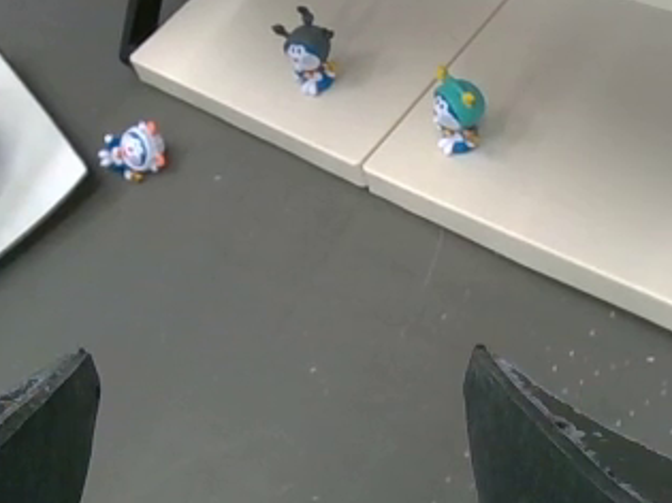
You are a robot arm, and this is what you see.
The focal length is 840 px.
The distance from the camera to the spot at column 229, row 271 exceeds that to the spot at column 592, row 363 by 9.5 cm.
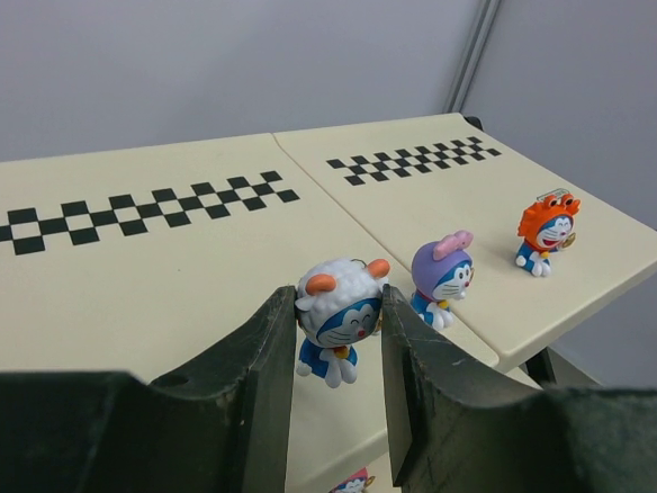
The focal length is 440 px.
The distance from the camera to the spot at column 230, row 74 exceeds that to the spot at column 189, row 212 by 27.5 cm.
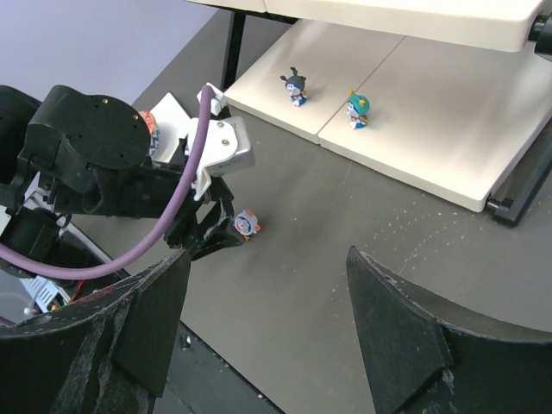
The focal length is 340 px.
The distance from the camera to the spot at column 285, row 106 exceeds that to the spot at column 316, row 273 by 13.1 cm.
